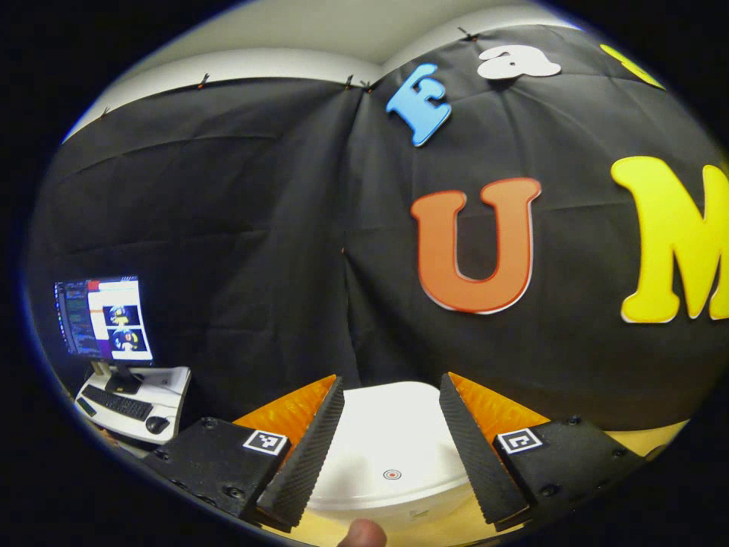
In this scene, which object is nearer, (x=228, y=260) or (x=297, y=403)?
(x=297, y=403)

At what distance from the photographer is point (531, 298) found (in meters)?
0.340

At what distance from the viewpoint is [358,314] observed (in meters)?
0.731

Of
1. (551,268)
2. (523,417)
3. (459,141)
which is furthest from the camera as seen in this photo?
(459,141)

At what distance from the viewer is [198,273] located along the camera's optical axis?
0.660 m

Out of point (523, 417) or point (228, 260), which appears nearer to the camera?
point (523, 417)

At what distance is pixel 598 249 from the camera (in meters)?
0.238

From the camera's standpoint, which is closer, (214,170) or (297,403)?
(297,403)

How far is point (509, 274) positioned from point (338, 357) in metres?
0.603

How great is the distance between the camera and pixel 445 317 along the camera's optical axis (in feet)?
1.596

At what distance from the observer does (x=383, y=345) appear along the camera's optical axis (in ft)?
2.234

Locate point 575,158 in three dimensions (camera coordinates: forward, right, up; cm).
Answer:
(24.8, 34.6, 23.2)

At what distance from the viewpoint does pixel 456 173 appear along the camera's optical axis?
47.4 centimetres

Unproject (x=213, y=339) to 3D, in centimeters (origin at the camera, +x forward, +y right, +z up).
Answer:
(69.5, -52.9, -24.7)

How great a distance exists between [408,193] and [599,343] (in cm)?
57.4

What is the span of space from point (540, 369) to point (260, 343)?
773 mm

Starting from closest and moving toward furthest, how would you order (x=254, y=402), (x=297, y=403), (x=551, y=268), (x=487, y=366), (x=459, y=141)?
(x=297, y=403)
(x=551, y=268)
(x=487, y=366)
(x=459, y=141)
(x=254, y=402)

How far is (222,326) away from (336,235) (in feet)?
1.682

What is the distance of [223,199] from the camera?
25.77 inches

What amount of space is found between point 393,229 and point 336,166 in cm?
35.4

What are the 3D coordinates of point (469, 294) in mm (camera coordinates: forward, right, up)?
(442, 205, -46)

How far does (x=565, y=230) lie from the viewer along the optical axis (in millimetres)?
287

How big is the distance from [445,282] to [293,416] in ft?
1.479
